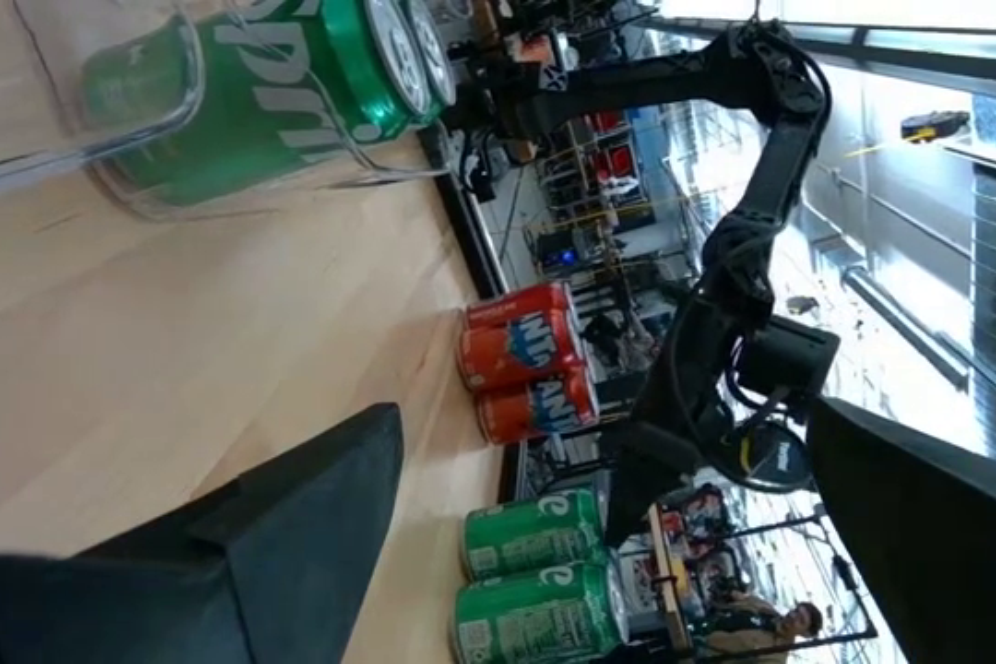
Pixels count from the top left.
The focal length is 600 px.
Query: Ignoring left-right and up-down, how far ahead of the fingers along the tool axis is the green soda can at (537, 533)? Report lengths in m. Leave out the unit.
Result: 0.316
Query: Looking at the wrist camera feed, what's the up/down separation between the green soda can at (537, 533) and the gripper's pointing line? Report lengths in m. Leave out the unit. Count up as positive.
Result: -0.275
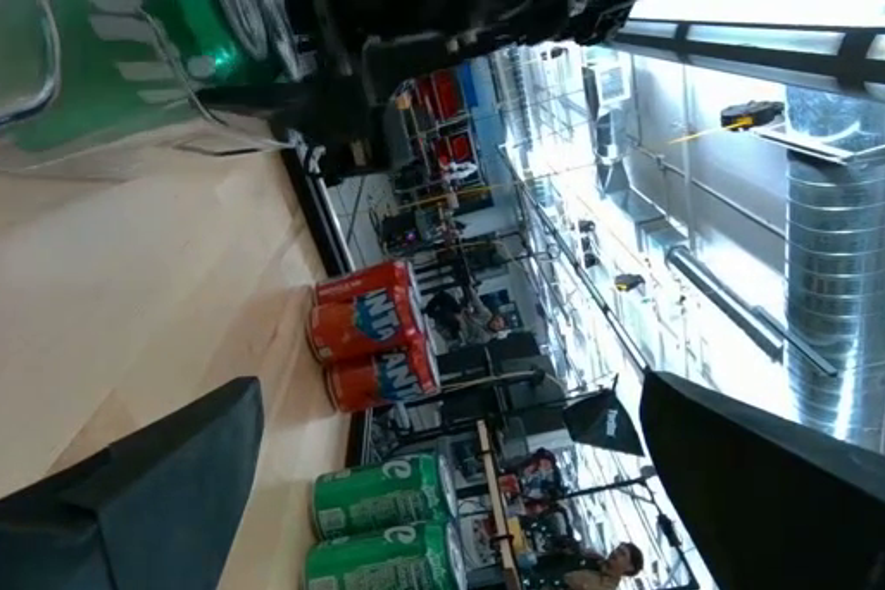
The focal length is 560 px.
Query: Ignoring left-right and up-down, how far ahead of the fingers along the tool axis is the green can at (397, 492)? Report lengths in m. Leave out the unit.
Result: 0.316
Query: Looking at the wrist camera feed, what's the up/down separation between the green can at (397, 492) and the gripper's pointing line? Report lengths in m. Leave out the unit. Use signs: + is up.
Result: -0.268
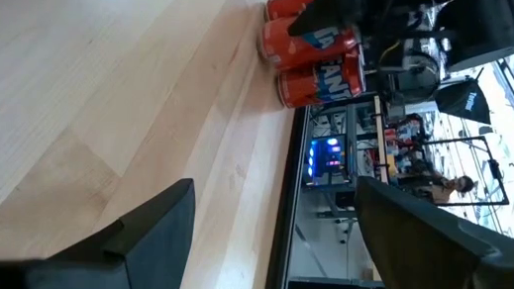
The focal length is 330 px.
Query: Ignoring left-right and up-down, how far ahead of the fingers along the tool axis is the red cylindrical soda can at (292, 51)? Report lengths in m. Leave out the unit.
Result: 0.386
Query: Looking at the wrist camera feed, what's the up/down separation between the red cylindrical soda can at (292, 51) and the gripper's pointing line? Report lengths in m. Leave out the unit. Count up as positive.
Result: 0.014
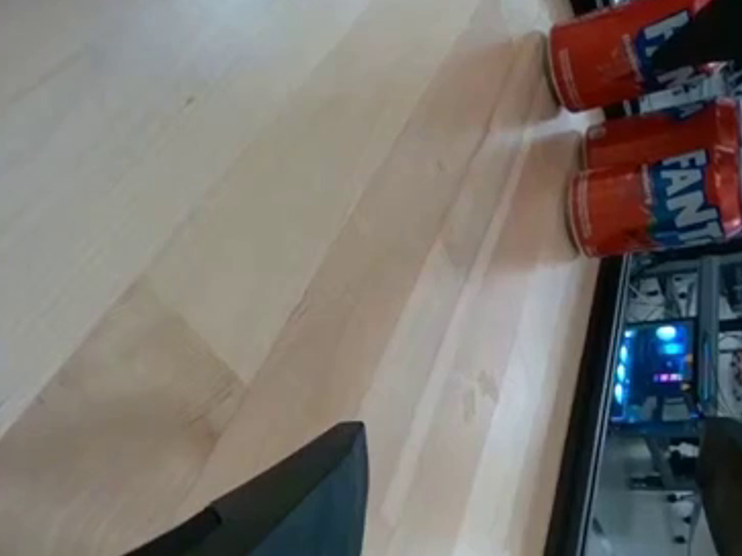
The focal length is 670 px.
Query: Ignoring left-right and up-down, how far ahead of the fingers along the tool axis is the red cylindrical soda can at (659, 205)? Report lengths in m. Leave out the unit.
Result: 0.382
